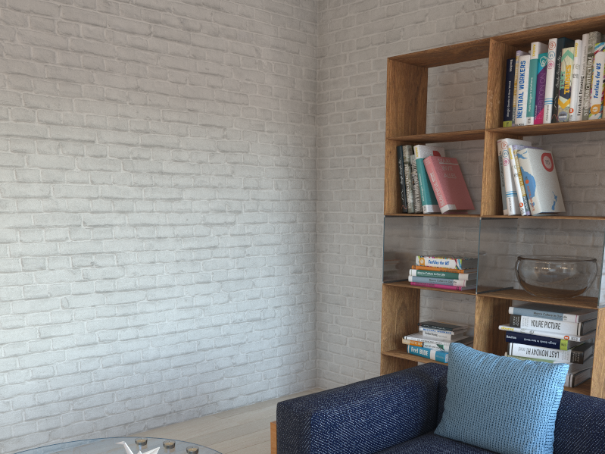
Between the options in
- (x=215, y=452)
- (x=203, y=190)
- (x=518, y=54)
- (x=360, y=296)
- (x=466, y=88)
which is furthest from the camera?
(x=360, y=296)

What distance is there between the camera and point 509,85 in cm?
341

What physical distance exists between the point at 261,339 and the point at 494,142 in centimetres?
209

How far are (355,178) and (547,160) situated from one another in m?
1.51

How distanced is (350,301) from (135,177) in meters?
1.69

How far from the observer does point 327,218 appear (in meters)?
4.86

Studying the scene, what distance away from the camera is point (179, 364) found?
4162 mm

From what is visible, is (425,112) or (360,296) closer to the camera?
(425,112)

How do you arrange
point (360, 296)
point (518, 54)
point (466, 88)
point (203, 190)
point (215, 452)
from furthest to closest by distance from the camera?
point (360, 296) > point (203, 190) > point (466, 88) > point (518, 54) > point (215, 452)

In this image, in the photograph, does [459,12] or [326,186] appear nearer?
[459,12]

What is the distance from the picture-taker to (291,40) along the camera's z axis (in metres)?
4.74

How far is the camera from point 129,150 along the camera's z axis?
395 centimetres

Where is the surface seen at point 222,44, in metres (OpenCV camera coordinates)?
(-0.48, -1.09, 4.37)

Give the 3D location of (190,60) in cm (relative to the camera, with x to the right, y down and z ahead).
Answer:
(-66, -96, 422)

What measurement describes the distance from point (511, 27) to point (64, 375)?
3.10 m

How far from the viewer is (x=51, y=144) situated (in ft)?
12.0

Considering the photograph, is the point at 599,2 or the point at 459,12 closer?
the point at 599,2

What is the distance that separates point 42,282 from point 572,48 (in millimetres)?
2871

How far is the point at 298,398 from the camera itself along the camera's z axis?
2.53 meters

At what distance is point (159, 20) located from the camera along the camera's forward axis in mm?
4079

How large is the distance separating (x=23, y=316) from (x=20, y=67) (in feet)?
4.07

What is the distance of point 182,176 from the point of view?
13.7 feet

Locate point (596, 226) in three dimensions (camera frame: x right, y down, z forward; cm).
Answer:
(151, -1, 338)
